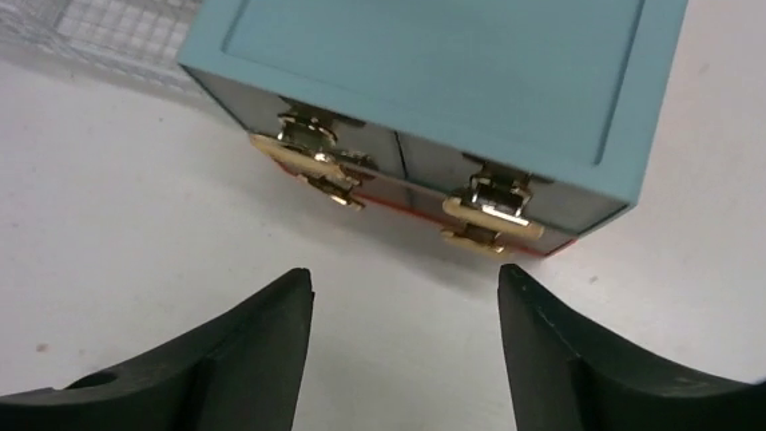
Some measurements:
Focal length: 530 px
[INFO] left or right from the jaws to the teal drawer box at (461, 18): right
[INFO] tool tip to the teal drawer box along axis: 0.08 metres
